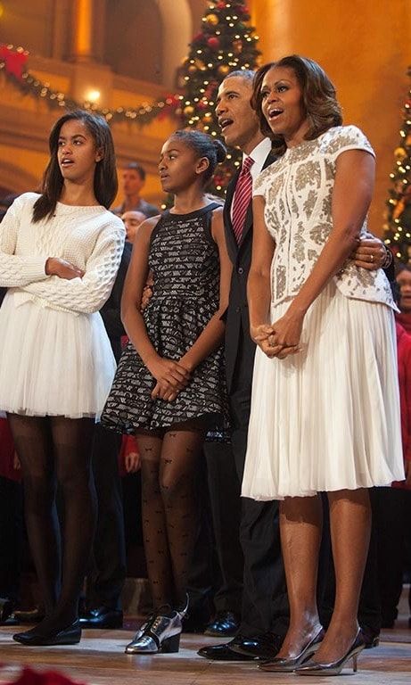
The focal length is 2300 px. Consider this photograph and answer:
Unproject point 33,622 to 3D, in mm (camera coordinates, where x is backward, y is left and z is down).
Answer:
(-8664, 647, 1051)

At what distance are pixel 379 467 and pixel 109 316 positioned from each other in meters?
3.68

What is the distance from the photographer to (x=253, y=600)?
672cm

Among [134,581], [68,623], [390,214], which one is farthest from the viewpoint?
[390,214]

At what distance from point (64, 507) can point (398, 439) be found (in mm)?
1574

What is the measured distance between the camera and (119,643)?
24.2 ft

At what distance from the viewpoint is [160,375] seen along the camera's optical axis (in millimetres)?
6914

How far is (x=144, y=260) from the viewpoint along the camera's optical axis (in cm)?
752

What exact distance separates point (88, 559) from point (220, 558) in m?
1.28

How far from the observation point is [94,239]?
7527 mm

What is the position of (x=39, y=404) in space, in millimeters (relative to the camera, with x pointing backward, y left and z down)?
(-7086, 510, 190)

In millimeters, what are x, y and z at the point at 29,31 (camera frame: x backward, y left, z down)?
(-17875, 1362, -2410)

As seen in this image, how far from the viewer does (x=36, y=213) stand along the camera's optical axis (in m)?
7.60

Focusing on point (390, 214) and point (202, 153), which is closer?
point (202, 153)

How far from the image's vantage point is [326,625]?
24.8 ft

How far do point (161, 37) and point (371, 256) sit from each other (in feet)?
41.7

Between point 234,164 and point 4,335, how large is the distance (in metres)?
10.1

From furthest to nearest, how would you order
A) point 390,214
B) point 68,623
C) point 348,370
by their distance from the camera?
point 390,214 > point 68,623 > point 348,370

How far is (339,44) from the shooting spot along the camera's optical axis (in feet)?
61.8

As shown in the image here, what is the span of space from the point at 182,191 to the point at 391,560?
348cm

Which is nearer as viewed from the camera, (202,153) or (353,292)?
(353,292)

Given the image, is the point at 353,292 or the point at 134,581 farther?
the point at 134,581

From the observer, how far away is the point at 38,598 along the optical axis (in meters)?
10.4
